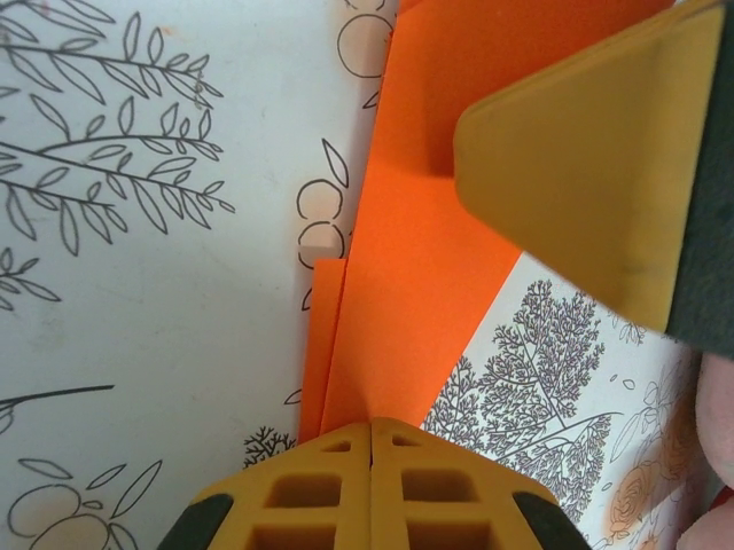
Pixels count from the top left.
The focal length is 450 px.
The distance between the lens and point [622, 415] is 0.153 meters.
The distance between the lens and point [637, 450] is 0.164 meters.
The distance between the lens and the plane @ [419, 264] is 0.090 meters.
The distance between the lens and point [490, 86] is 0.086 meters.
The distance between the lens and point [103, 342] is 0.067 meters.
